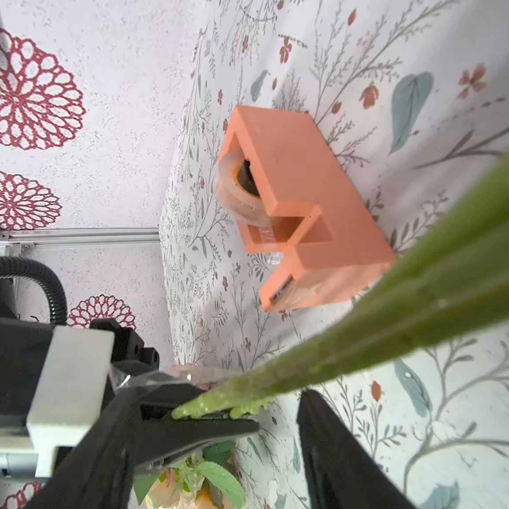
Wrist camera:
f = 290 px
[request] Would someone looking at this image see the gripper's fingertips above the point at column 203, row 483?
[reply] Yes.
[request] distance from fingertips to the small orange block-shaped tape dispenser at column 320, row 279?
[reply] 7.1 cm, roughly.
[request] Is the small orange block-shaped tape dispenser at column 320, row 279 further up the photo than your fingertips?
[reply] Yes.
